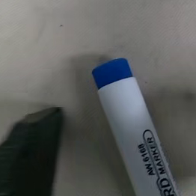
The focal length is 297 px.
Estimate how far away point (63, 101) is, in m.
0.11
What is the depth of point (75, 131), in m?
0.11
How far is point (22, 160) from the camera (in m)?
0.07
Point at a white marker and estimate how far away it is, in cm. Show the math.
Position in the image: (127, 118)
Edge pixels: (126, 169), (164, 155)
Size in pixels = sqrt((164 - 126)^2 + (169 - 155)^2) = 40 px
True size: about 1.3 cm
Distance from the camera = focal length * true size / size in pixels = 297 * 1.3 / 40 = 9.7 cm
